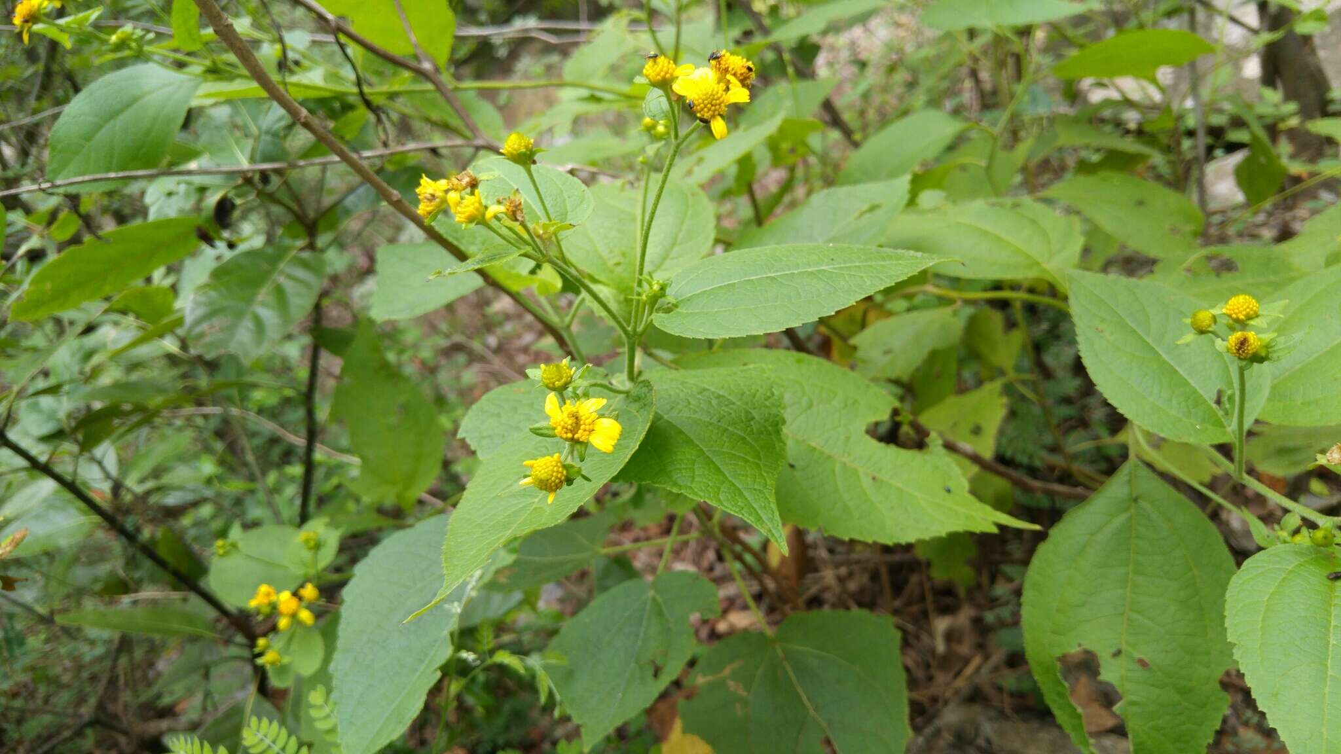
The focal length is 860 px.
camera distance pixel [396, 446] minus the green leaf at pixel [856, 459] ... 12 cm
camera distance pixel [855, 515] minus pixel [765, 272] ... 6 cm
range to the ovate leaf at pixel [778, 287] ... 22 cm
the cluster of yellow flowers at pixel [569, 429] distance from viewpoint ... 21 cm
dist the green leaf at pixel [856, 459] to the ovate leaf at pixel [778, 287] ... 10 cm
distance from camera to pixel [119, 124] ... 34 cm
